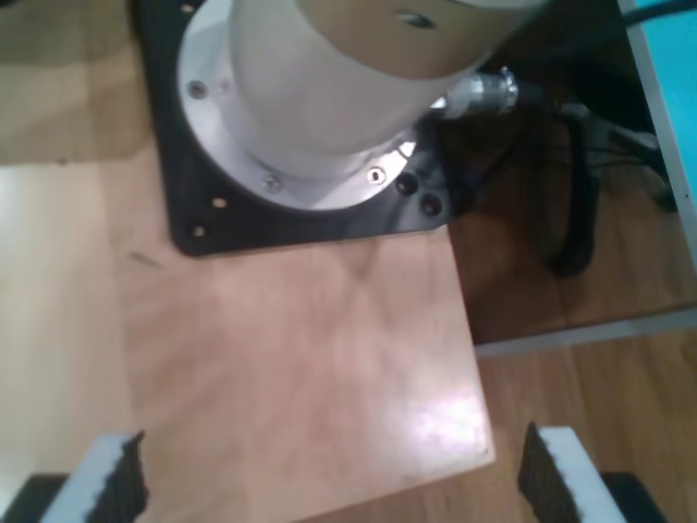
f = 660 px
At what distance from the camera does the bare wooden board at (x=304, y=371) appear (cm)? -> ~31.3 centimeters.
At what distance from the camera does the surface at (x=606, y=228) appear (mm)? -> ~1373 millimeters.
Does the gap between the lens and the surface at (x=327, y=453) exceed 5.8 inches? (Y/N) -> Y.
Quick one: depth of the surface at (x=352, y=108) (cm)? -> ~22.0 centimeters.
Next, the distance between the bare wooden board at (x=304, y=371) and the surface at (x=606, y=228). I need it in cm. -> ~120.0 centimeters.
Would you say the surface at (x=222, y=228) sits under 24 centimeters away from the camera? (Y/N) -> N.
